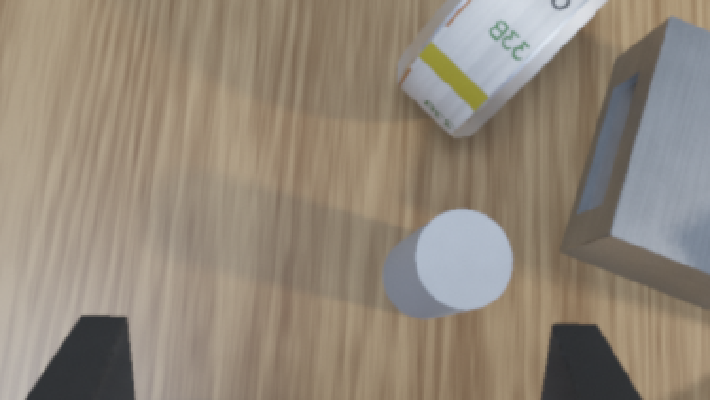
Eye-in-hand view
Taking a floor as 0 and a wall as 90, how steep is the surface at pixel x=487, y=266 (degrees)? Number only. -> 0
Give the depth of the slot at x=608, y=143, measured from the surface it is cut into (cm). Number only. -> 0.4
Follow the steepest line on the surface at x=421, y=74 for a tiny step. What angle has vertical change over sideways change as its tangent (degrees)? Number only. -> 79
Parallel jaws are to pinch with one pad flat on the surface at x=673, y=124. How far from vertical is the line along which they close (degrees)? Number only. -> 0
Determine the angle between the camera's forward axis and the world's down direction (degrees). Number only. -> 14
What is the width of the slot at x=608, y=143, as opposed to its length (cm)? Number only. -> 2.2
